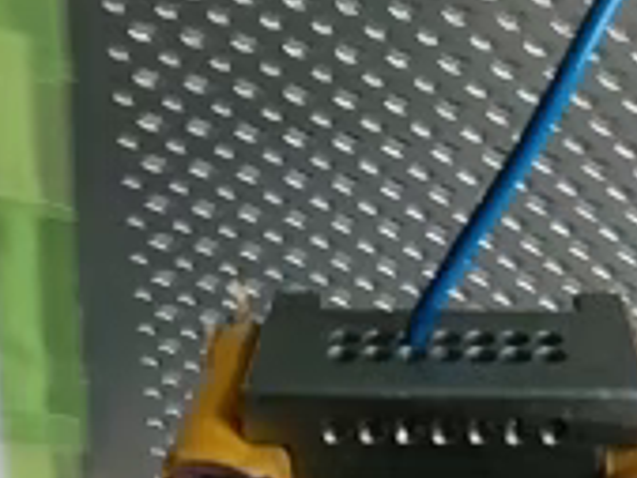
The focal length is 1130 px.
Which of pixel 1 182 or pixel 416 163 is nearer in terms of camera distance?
pixel 416 163

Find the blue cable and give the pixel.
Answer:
(571,80)

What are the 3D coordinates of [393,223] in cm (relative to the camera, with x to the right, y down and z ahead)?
(3.2, -0.6, 47.4)

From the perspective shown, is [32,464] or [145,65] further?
[32,464]

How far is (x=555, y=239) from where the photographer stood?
0.460 meters

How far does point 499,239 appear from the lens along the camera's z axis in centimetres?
46.6

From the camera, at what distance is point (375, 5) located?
0.415 metres

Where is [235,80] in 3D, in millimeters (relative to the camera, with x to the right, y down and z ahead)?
(-32, -62, 445)

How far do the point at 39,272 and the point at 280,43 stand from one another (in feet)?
0.553

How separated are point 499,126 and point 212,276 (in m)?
0.151

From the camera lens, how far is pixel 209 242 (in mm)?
499

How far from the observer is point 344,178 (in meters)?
0.467

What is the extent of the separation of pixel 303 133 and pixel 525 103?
3.59 inches

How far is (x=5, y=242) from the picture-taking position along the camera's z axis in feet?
1.698

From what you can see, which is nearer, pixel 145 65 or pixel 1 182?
pixel 145 65

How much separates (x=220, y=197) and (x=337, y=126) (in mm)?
64

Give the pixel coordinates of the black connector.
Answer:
(450, 363)

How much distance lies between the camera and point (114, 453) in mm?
586

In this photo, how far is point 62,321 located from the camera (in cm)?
53.9
